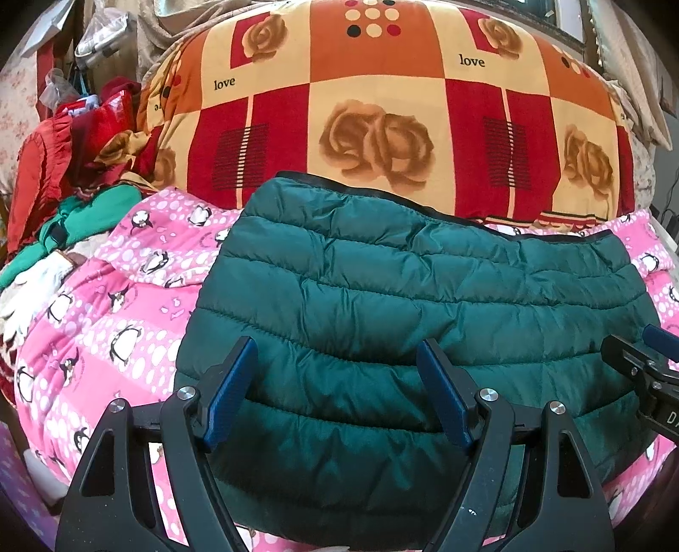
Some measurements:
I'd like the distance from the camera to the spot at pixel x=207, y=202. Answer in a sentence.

The camera is separated from the spot at pixel x=207, y=202 by 467 millimeters.

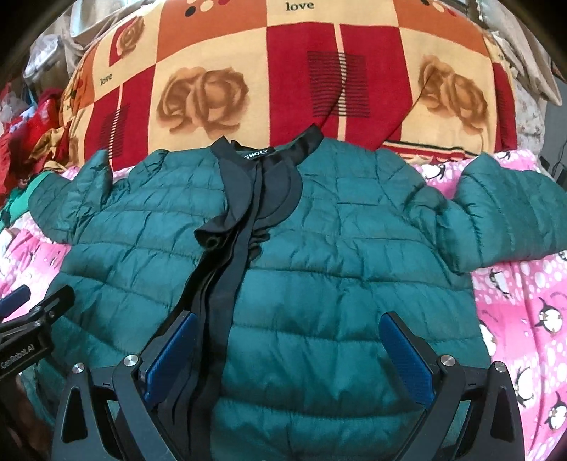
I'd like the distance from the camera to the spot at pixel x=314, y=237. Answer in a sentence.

The camera is separated from the spot at pixel x=314, y=237 by 190 millimeters.

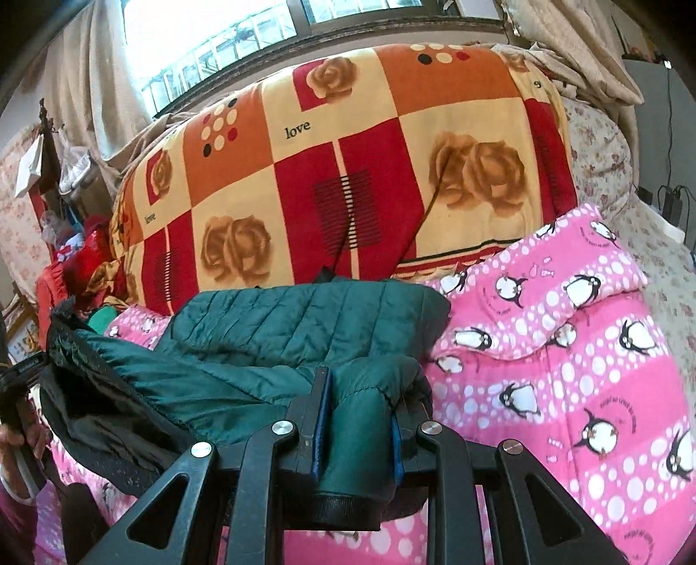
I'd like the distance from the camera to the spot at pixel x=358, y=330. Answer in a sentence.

The camera is separated from the spot at pixel x=358, y=330 by 311 millimeters.

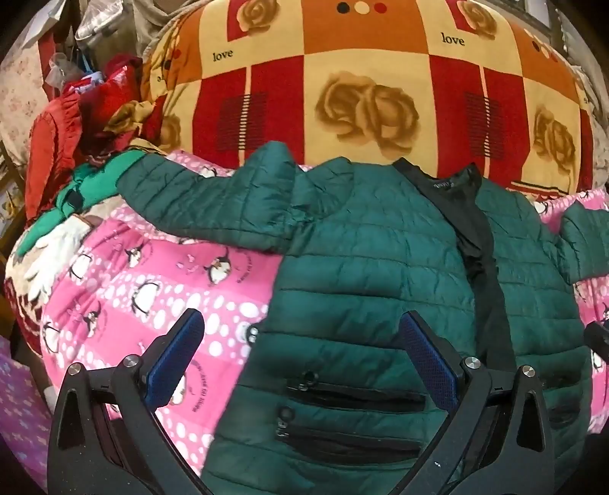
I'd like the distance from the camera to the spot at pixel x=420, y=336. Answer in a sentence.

The camera is separated from the spot at pixel x=420, y=336 by 87 millimeters.

